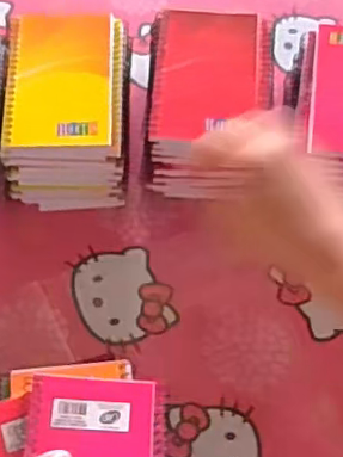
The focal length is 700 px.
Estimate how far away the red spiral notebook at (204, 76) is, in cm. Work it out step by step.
Edge pixels: (187, 10), (187, 143)
Real size ≈ 10.6 cm
Apparent size = 143 - 10 = 133 px
Distance = focal length · real size / apparent size = 700 · 10.6 / 133 = 55.8 cm
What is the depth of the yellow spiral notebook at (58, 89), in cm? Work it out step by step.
Edge pixels: (58, 15), (58, 148)
Real size ≈ 10.5 cm
Apparent size = 148 - 15 = 133 px
Distance = focal length · real size / apparent size = 700 · 10.5 / 133 = 55.3 cm
